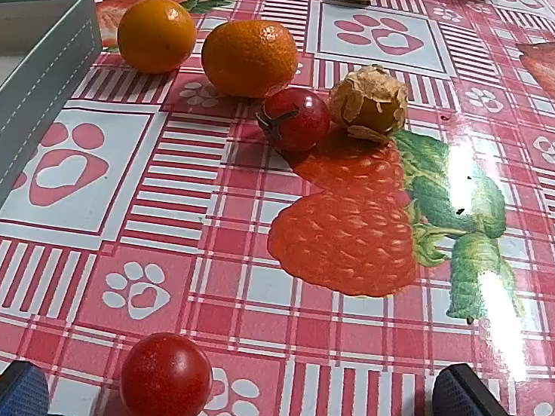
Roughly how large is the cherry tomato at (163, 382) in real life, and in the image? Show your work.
Physical size ≈ 2.1 cm
Edge pixels: (131, 350), (196, 414)
Size in pixels = sqrt((196 - 131)^2 + (414 - 350)^2) = 91 px
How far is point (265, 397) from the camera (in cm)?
11.2
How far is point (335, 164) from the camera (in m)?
0.162
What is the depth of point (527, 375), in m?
0.113
